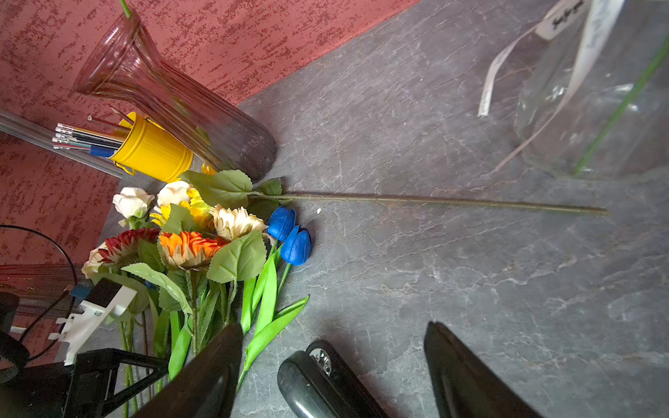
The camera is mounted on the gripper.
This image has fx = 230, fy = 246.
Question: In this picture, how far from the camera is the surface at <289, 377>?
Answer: Depth: 19.1 centimeters.

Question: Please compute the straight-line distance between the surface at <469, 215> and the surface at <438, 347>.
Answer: About 17.4 centimeters apart.

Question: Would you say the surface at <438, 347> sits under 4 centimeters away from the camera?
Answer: No

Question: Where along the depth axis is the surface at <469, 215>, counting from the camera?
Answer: Depth: 22.5 centimeters.

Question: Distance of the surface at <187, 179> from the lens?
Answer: 30.5 centimeters, roughly.

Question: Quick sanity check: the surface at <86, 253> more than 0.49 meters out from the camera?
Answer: Yes

